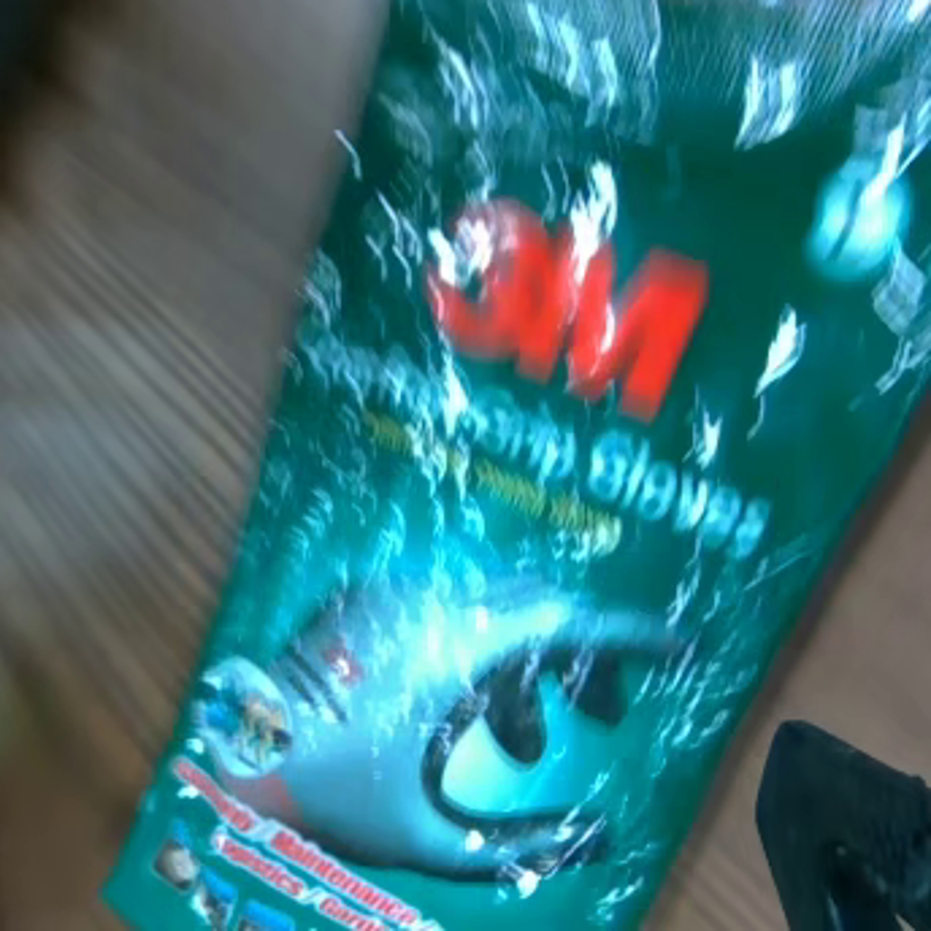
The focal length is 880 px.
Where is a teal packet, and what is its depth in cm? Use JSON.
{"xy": [686, 169], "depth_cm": 18.2}
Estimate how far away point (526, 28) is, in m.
0.196
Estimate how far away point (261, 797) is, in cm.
24.3
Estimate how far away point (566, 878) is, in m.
0.205
